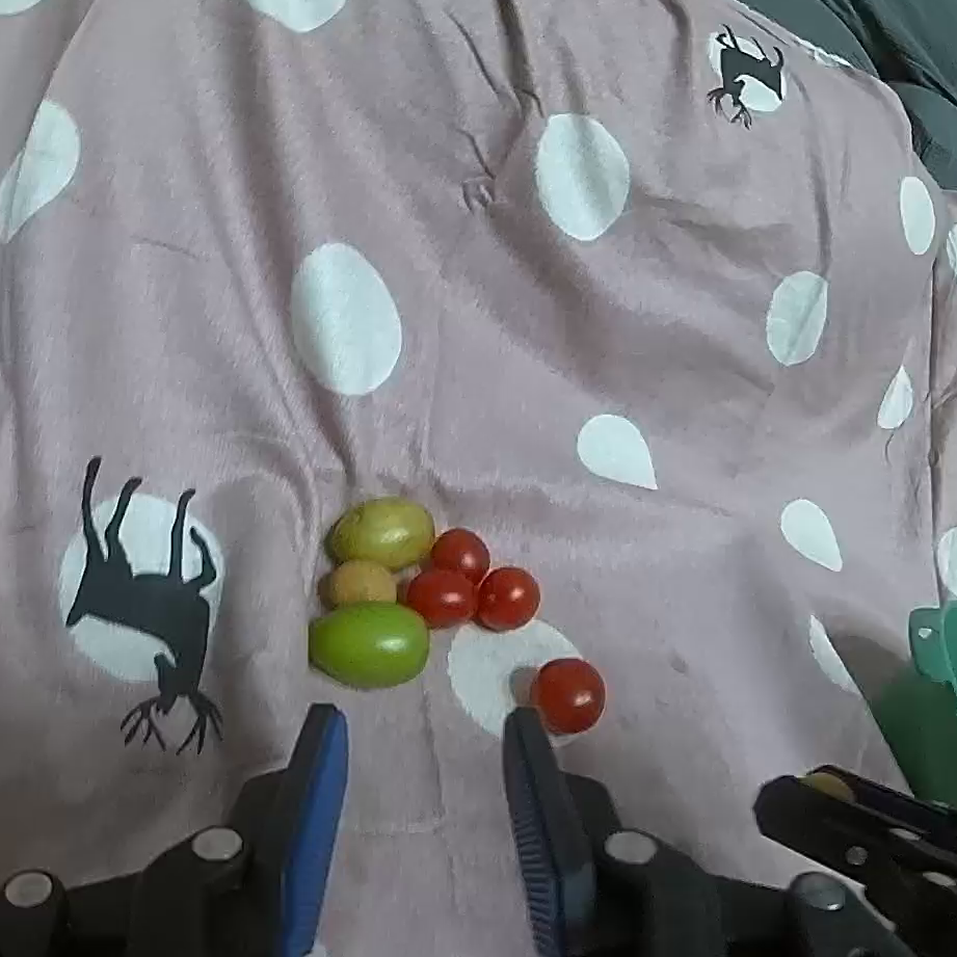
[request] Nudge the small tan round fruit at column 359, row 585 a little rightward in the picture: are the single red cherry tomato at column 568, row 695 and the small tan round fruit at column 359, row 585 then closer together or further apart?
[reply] closer together
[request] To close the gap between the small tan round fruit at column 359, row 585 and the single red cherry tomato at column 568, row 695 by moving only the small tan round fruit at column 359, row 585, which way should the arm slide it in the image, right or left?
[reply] right
